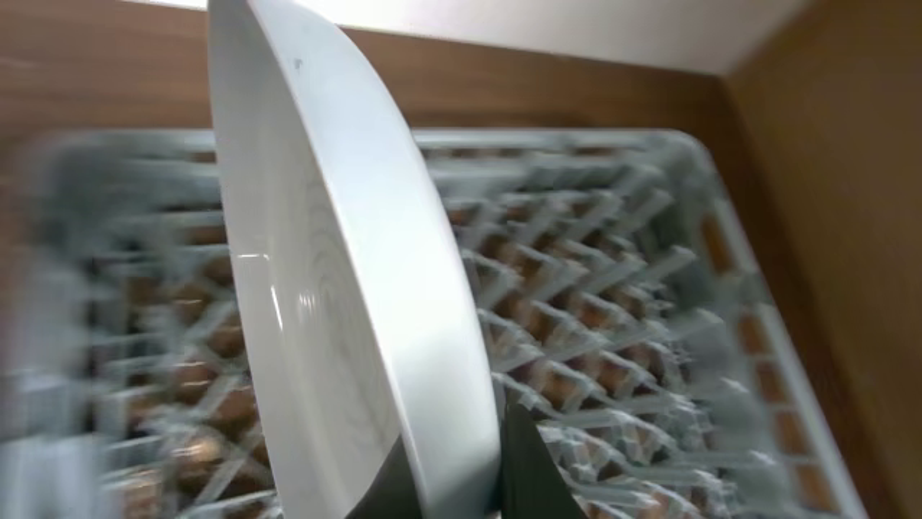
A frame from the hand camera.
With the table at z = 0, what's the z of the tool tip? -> 10.7 inches
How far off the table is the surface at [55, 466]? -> 2.9 inches
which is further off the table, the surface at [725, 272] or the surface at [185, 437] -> the surface at [725, 272]
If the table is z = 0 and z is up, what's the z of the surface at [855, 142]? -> 4.0 inches
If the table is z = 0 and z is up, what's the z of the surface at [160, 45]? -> 0.0 inches
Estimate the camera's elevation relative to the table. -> 14.5 inches
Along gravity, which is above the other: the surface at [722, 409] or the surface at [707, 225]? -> the surface at [707, 225]
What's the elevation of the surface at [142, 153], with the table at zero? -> 3.4 inches
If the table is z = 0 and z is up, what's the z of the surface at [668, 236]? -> 1.6 inches
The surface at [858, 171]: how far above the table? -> 3.7 inches
